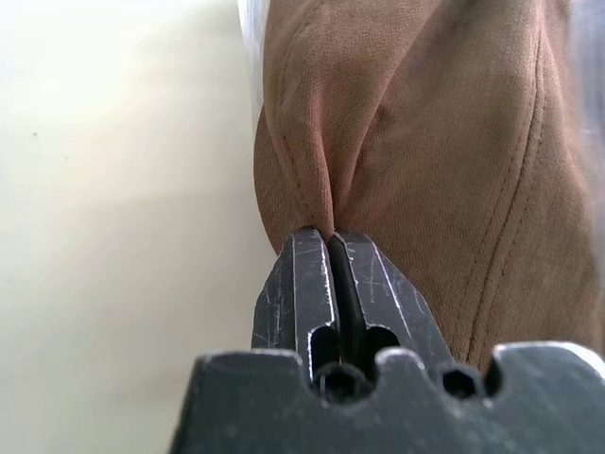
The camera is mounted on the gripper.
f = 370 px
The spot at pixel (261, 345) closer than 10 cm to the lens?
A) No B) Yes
B)
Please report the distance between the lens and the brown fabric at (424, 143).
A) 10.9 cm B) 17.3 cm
A)
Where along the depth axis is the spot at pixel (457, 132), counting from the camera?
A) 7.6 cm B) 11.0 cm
B)
